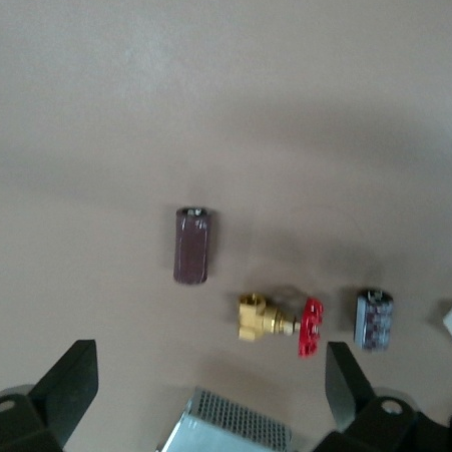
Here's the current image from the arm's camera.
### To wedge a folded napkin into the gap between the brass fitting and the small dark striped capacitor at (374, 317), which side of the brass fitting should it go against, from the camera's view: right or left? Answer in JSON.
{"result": "right"}

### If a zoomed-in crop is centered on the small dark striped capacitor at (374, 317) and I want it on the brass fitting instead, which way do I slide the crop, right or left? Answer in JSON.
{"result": "left"}

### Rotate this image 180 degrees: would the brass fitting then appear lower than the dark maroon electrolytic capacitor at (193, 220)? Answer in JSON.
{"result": "no"}

